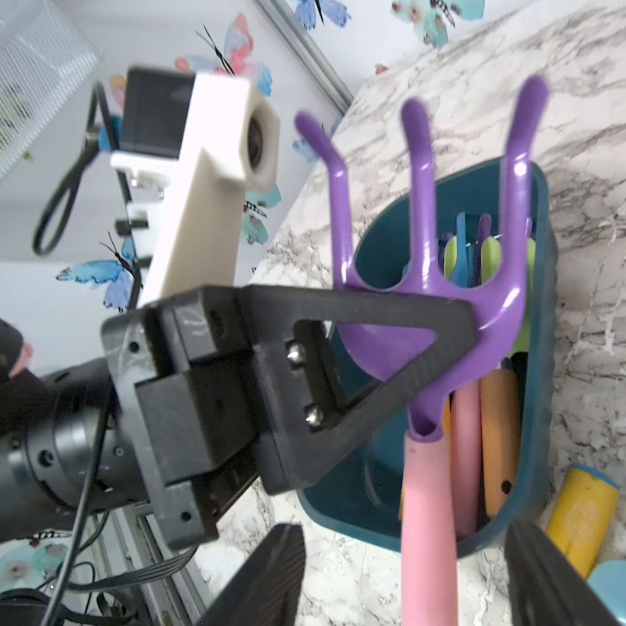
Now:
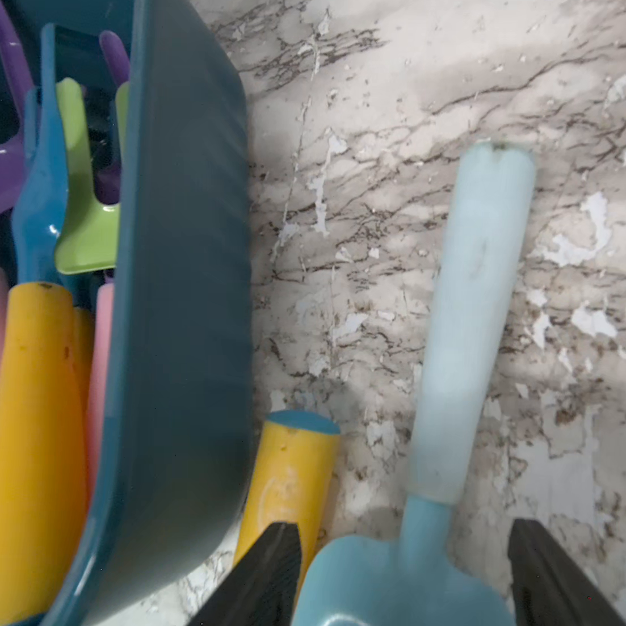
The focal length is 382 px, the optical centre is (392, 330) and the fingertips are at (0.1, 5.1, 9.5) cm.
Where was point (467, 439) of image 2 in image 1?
out of view
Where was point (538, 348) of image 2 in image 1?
out of view
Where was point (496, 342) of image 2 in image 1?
out of view
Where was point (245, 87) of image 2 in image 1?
[557, 244]
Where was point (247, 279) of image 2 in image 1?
[552, 373]
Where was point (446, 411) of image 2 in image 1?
out of view
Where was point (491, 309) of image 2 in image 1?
out of view
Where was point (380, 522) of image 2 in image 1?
out of view
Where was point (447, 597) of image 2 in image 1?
out of view
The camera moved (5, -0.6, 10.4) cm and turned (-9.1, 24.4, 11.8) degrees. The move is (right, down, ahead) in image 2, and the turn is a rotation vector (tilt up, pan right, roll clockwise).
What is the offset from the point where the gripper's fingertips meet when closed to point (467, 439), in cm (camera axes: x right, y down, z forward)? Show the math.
In image 1: out of view, so can't triangulate
Depth by eye: about 10.8 cm
Right of the camera: about 2.1 cm
Down from the camera: about 2.9 cm
From the fingertips = (right, down, depth) - fingertips = (2.1, 2.9, 10.8) - (0.1, 5.1, 9.5) = (2.0, -2.2, 1.3) cm
Between the fingers? no
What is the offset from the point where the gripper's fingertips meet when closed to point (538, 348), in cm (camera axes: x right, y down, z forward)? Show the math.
In image 1: out of view, so can't triangulate
Depth by eye: about 12.2 cm
Right of the camera = (x - centre x) * depth / focal length = (538 - 392) * 12.2 / 382 = 4.7 cm
Down from the camera = (y - centre y) * depth / focal length = (348 - 330) * 12.2 / 382 = 0.6 cm
From the fingertips = (right, down, depth) - fingertips = (4.7, 0.6, 12.2) - (0.1, 5.1, 9.5) = (4.6, -4.5, 2.7) cm
Between the fingers? no
